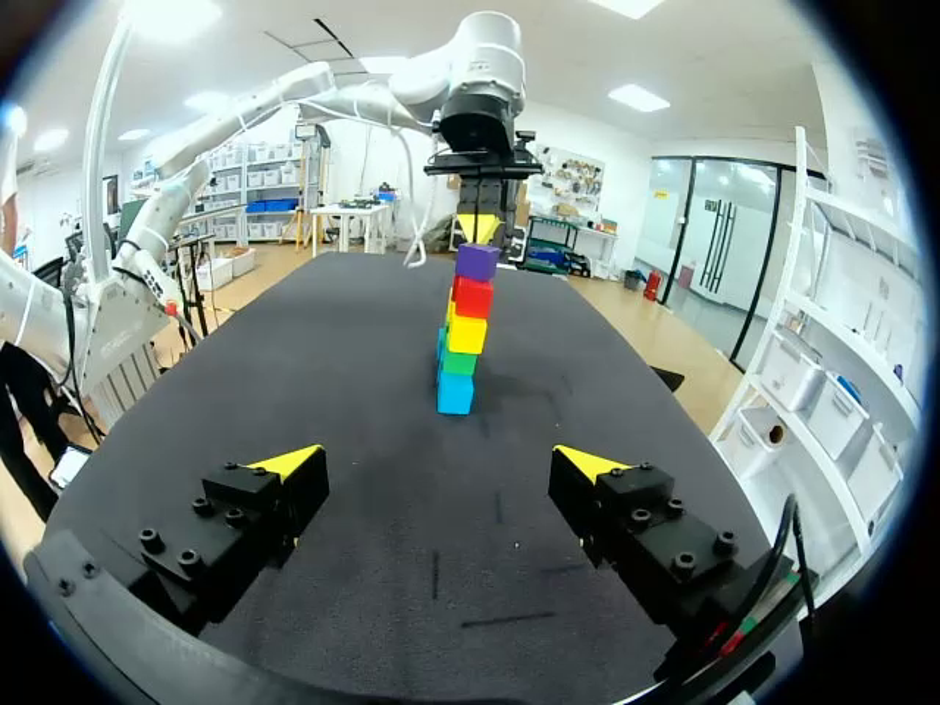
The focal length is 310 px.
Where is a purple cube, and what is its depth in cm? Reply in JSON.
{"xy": [478, 260], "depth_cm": 27.1}
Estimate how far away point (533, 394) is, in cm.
33.8
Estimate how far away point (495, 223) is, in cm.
30.4
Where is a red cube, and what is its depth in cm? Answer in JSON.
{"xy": [472, 294], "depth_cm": 26.9}
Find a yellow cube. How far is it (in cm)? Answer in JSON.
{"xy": [467, 331], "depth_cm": 27.7}
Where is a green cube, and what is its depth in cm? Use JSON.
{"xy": [456, 363], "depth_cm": 28.8}
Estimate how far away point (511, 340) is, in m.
0.452
